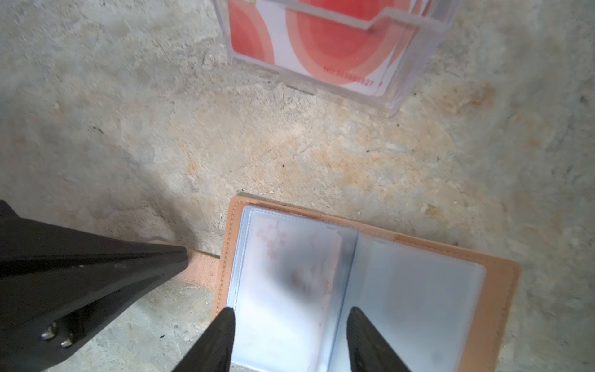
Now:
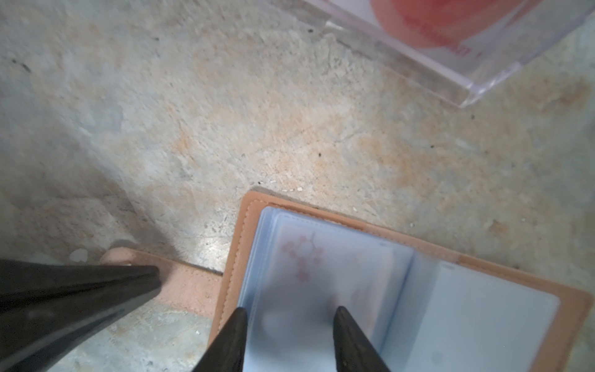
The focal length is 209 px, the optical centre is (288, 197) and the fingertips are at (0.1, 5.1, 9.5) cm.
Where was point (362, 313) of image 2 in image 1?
[320, 283]
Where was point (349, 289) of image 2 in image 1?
[308, 264]
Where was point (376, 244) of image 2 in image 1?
[324, 228]
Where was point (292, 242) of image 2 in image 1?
[263, 229]
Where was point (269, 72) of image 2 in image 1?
[244, 113]
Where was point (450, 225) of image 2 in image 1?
[390, 211]
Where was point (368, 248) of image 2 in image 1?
[319, 232]
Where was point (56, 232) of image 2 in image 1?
[117, 233]
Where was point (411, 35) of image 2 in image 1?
[331, 77]
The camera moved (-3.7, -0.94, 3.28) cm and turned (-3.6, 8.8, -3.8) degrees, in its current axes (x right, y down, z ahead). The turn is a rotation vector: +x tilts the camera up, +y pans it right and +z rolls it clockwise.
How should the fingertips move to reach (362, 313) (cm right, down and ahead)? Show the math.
Same point in image 1: (320, 283)
Lens distortion: small
Without the rotation = (320, 283) rotated by (3.6, -8.8, 3.8) degrees = (282, 268)
Disparity in x = 282 - 362 = -80 px
Pixels from centre = 282 - 288 = -6 px
Depth = (focal length * move right - pixels from centre * move ahead) / disparity = (209 * (-3.7) - (-6) * 3.28) / (-80) = (-773.3 - (-19.68)) / (-80) = -753.62 / (-80) = 9.4 cm
Right of the camera ~ 3.4 cm
Down from the camera ~ 4.9 cm
Offset = (right, down, depth) - fingertips = (3.4, 4.9, 9.4) - (0.1, 5.1, 9.5) = (3.3, -0.2, -0.1) cm
Would the fingertips close on that exact spot? maybe
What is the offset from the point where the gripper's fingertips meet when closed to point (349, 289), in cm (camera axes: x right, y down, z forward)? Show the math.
Same point in image 1: (308, 264)
Lens distortion: small
Without the rotation = (308, 264) rotated by (3.6, -8.8, 3.8) degrees = (272, 250)
Disparity in x = 272 - 349 = -77 px
Pixels from centre = 272 - 288 = -16 px
Depth = (focal length * move right - pixels from centre * move ahead) / disparity = (209 * (-3.7) - (-16) * 3.28) / (-77) = (-773.3 - (-52.48)) / (-77) = -720.82 / (-77) = 9.4 cm
Right of the camera ~ 2.7 cm
Down from the camera ~ 3.8 cm
Offset = (right, down, depth) - fingertips = (2.7, 3.8, 9.4) - (0.1, 5.1, 9.5) = (2.6, -1.3, -0.1) cm
Would the fingertips close on that exact spot? maybe
